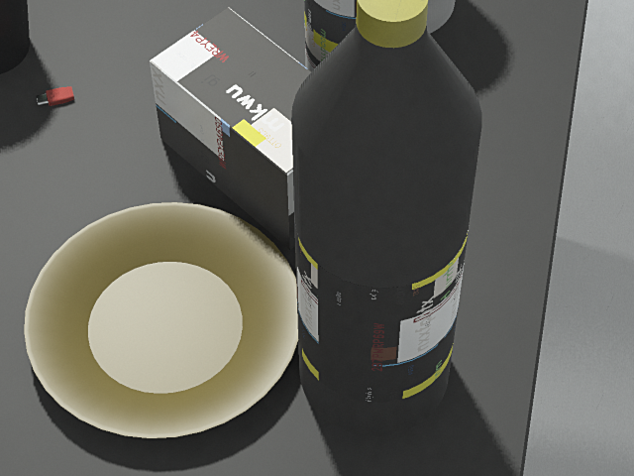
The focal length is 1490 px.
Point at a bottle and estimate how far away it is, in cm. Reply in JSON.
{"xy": [381, 219], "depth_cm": 67.9}
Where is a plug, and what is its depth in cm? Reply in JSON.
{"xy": [55, 96], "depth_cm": 99.3}
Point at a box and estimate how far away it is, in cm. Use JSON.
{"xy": [233, 115], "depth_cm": 88.8}
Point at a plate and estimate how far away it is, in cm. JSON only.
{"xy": [162, 320], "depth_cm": 89.2}
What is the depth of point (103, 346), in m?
0.882
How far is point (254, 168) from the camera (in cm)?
89.2
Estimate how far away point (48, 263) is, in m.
0.901
